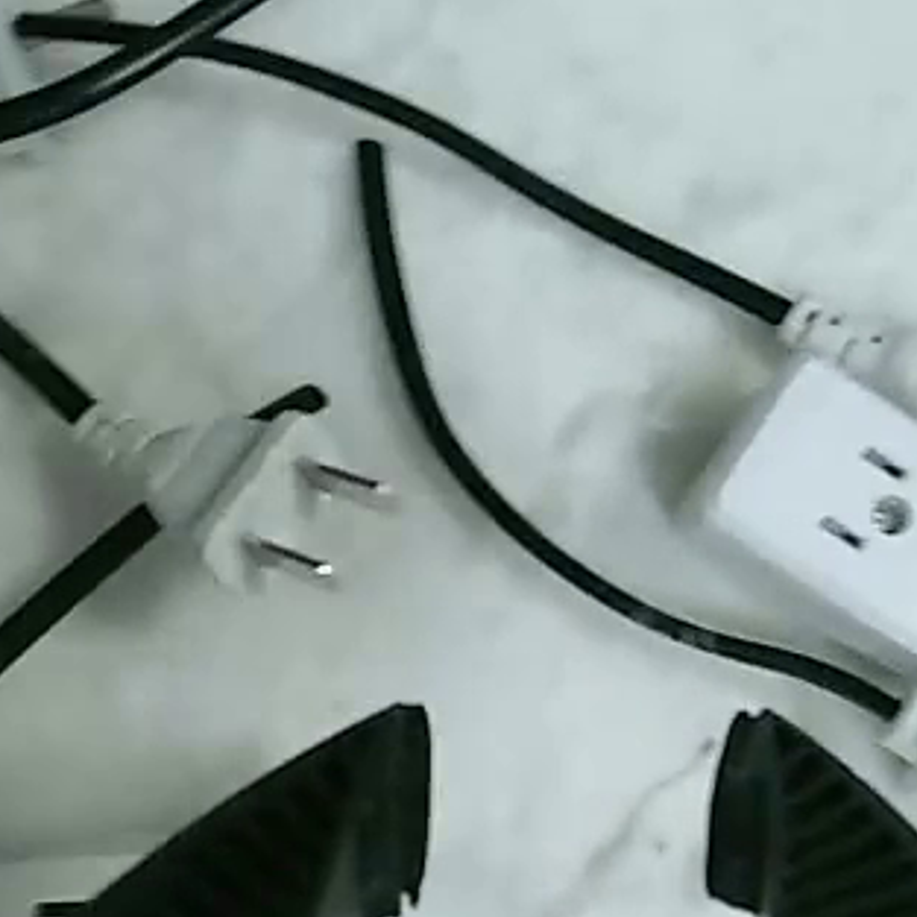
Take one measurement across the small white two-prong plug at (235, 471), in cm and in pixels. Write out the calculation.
Real size ≈ 2.3 cm
Edge pixels: (180, 530), (291, 413)
Apparent size = sqrt((291 - 180)^2 + (530 - 413)^2) = 161 px
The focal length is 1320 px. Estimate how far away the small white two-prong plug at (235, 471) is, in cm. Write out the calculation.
Distance = focal length * real size / apparent size = 1320 * 2.3 / 161 = 18.9 cm
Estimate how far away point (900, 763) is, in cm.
19.4
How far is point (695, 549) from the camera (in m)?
0.20
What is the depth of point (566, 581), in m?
0.20
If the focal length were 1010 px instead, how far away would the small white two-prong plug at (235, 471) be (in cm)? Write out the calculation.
Distance = focal length * real size / apparent size = 1010 * 2.3 / 161 = 14.4 cm
